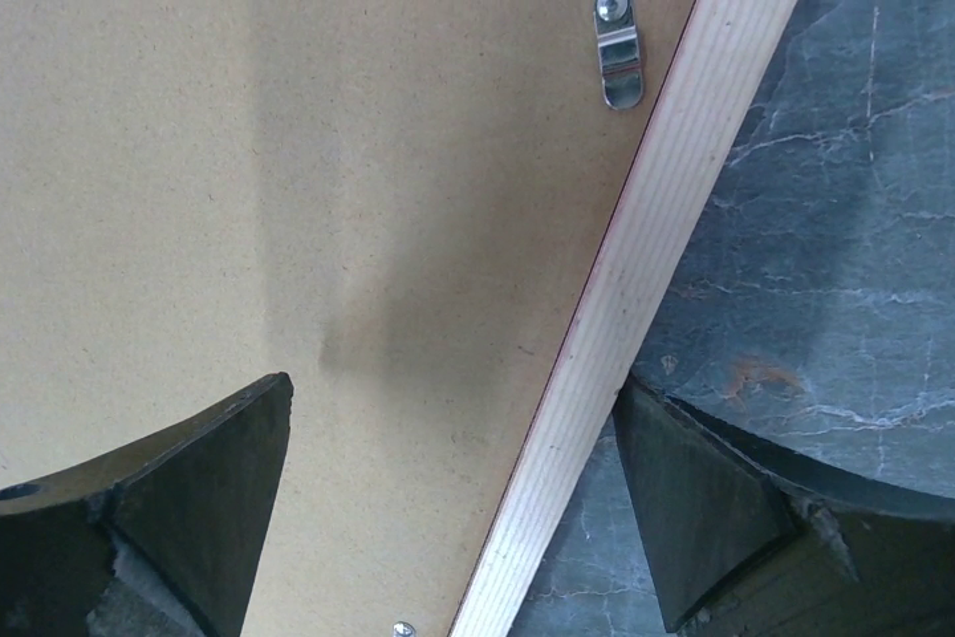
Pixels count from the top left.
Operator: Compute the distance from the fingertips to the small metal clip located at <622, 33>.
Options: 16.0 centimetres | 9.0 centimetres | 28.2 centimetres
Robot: 9.0 centimetres
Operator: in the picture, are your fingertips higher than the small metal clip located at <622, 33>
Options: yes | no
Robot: no
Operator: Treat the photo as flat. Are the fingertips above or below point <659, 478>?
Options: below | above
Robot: above
